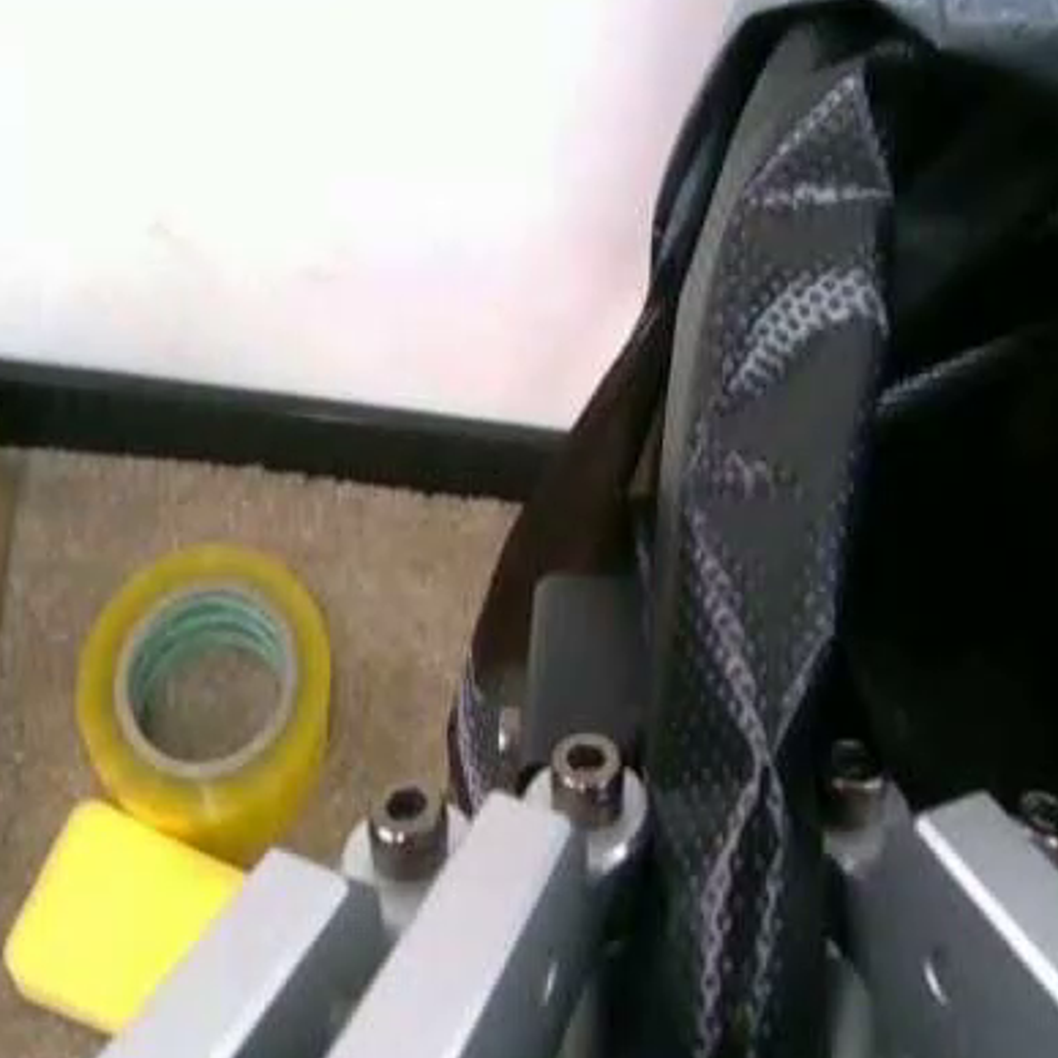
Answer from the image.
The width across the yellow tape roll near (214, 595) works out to 12.8 centimeters.
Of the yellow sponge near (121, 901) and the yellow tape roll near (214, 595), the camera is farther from the yellow tape roll.
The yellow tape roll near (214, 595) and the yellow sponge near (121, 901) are 12.8 centimeters apart.
